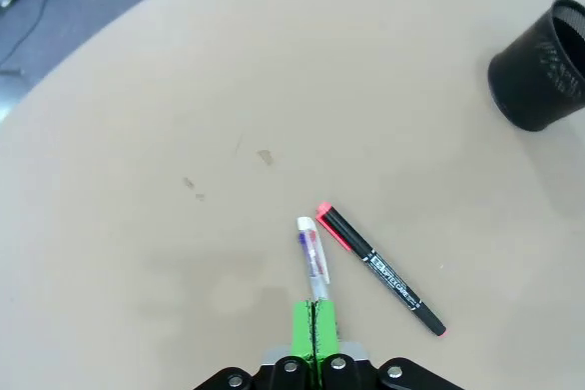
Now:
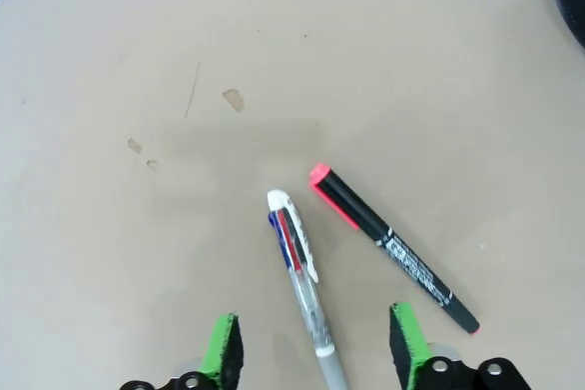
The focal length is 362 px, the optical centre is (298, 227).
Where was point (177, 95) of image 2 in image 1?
[225, 149]
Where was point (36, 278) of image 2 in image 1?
[76, 285]
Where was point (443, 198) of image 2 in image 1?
[410, 229]
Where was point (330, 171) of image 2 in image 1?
[332, 207]
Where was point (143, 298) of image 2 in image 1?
[177, 304]
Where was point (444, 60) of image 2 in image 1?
[408, 135]
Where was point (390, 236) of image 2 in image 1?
[374, 254]
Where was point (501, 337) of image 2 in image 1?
[466, 343]
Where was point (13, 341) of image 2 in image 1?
[32, 347]
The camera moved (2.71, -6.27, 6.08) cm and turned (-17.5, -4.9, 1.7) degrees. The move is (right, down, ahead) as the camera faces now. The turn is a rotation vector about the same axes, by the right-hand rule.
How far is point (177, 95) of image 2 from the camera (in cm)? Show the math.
Same point in image 1: (225, 149)
Lens distortion: too large to triangulate
Depth ~ 17.0 cm
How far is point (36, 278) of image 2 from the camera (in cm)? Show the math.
Same point in image 1: (76, 285)
Lens distortion: too large to triangulate
Depth ~ 20.0 cm
